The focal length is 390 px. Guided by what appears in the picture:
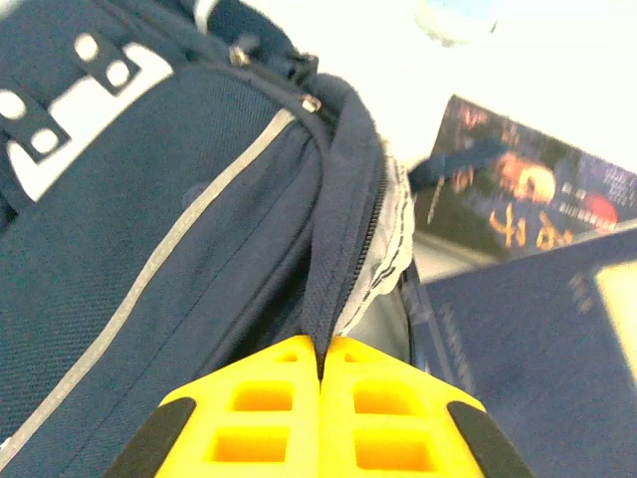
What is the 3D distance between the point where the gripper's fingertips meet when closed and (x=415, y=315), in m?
0.13

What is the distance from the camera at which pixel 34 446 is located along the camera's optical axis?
175 millimetres

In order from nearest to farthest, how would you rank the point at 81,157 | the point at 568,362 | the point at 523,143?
the point at 568,362, the point at 81,157, the point at 523,143

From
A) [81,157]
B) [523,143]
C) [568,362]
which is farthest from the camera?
[523,143]

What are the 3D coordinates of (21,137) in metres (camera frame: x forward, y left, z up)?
(0.269, 0.206, 0.069)

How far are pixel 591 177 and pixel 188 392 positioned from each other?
40.7 cm

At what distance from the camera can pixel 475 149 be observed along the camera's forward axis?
346mm

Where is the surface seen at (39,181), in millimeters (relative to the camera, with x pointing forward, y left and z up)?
(256, 185, 37)

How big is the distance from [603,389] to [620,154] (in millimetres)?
319

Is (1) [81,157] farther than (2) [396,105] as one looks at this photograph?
No

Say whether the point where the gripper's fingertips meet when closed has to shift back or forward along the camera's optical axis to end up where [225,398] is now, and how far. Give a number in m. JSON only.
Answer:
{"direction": "back", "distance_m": 0.029}

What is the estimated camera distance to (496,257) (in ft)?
1.03

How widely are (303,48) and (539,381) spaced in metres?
0.33

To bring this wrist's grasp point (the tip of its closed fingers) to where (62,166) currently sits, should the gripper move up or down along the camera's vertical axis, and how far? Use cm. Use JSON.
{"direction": "up", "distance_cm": 7.7}

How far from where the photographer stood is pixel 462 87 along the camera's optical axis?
0.38m

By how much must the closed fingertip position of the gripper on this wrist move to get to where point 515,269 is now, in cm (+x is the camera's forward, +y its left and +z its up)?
(9.5, -9.6, 1.4)

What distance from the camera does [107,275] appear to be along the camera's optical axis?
0.22 m

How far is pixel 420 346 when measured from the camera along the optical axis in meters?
0.21

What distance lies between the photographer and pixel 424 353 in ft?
0.68

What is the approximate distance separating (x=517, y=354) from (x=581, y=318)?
0.03 meters

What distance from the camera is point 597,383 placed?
0.17 meters

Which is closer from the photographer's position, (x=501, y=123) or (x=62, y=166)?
(x=62, y=166)

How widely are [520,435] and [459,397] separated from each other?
15.0 cm

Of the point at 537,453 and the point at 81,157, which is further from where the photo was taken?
the point at 81,157

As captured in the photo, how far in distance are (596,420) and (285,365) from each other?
16.5 cm

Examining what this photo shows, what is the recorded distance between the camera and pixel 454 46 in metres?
0.39

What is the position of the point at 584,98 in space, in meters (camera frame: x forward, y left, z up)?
(0.398, -0.276, 0.144)
